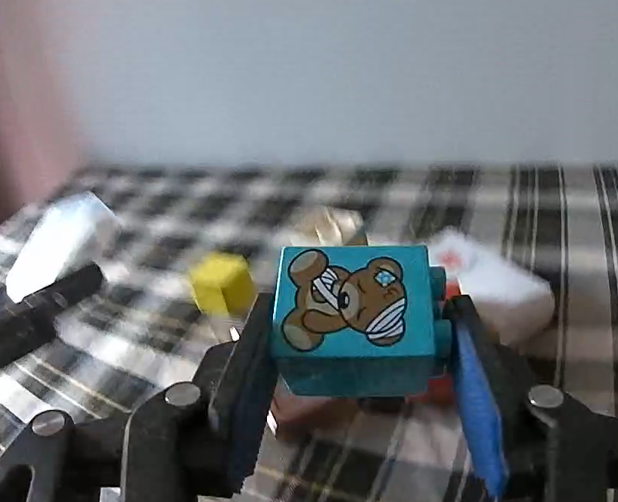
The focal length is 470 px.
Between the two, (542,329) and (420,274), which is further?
(542,329)

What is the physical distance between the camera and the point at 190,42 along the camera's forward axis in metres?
0.426

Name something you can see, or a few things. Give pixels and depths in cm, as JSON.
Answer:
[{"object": "teal bear block", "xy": [352, 320], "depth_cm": 10.5}, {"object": "yellow cube", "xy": [222, 284], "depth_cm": 26.7}]

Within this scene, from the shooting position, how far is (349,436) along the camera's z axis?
0.631 feet

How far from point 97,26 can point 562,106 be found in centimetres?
50.6

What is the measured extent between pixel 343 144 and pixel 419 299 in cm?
32.9

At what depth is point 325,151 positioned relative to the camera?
1.401 feet

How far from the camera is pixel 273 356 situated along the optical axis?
0.337 feet

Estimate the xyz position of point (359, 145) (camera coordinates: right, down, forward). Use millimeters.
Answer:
(45, -94, 409)

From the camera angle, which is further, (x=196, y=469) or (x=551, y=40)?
(x=551, y=40)

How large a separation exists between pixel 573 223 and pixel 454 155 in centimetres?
13.3

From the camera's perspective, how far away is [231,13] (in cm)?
38.9

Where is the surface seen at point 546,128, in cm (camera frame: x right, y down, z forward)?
(18.8, -9.4, 32.6)

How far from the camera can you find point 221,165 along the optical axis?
0.490 m

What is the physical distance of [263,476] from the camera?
18.4 cm

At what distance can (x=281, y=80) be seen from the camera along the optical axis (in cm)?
40.6

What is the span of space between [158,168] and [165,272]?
0.235m

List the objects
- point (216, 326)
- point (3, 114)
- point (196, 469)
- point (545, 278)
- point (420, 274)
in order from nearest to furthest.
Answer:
point (196, 469), point (420, 274), point (545, 278), point (216, 326), point (3, 114)
